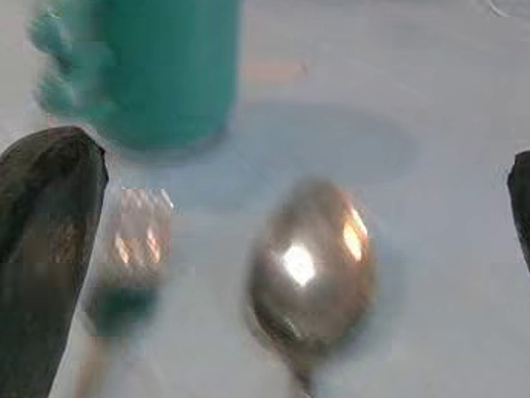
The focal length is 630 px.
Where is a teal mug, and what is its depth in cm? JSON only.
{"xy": [137, 33], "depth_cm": 24.3}
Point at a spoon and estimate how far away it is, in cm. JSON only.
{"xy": [311, 286], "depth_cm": 18.6}
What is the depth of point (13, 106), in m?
0.329
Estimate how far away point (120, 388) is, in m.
0.172
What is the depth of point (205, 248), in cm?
22.7
